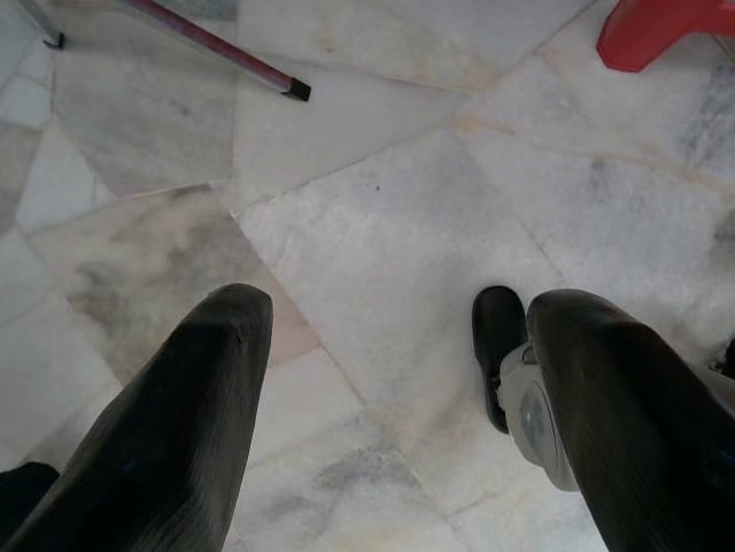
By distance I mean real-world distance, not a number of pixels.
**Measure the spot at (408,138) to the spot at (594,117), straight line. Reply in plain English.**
~24.6 centimetres

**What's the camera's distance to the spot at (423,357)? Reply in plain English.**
64.9 centimetres.

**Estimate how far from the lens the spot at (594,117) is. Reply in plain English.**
It's roughly 61.6 centimetres from the lens.

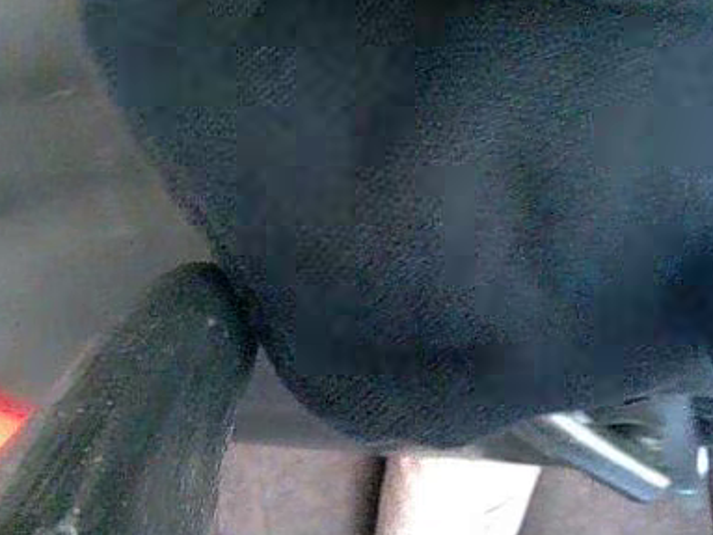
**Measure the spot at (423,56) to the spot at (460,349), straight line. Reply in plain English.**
~3.8 centimetres

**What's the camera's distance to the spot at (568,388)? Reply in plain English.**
10.6 centimetres.

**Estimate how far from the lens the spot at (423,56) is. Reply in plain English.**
It's roughly 8.8 centimetres from the lens.

